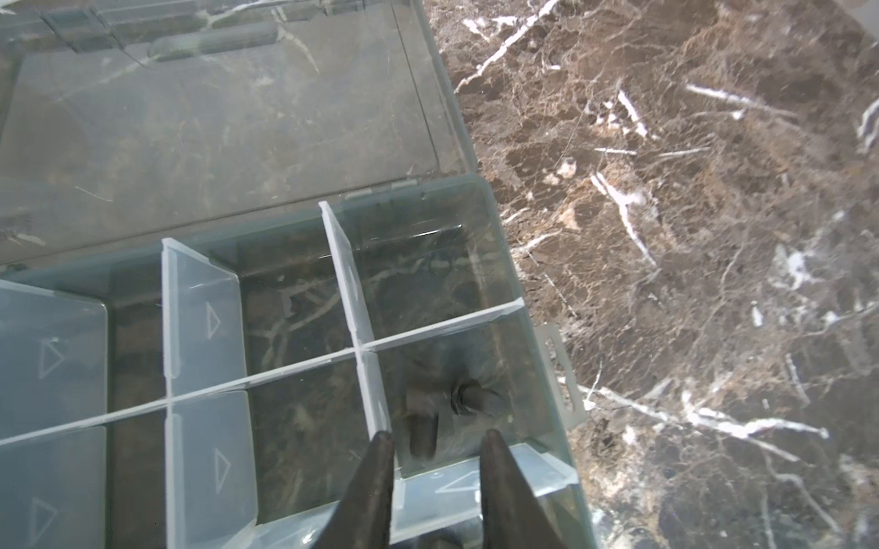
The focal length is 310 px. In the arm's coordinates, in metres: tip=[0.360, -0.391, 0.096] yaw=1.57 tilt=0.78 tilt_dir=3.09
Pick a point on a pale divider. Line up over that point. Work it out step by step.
Pale divider: pixel (208, 437)
Going straight down, the gripper lands at: (427, 422)
Error right in the image ≈ -0.095 m
Error up in the image ≈ -0.001 m
Image right, in the arm's axes = (cos(yaw), sin(yaw)) = (cos(1.57), sin(1.57)) = (0.001, 1.000)
Image up, in the arm's axes = (-sin(yaw), cos(yaw)) = (-1.000, 0.001)
Move = error right × image right + error up × image up = -0.095 × (0.001, 1.000) + (-0.001) × (-1.000, 0.001) = (0.001, -0.095) m
Goal = tip + move = (0.360, -0.391) + (0.001, -0.095) = (0.361, -0.486) m
Length of the move = √(0.001² + (-0.095)²) = 0.095 m
Lined up before the move (within 0.02 m)? 0.095 ≥ 0.02, so no
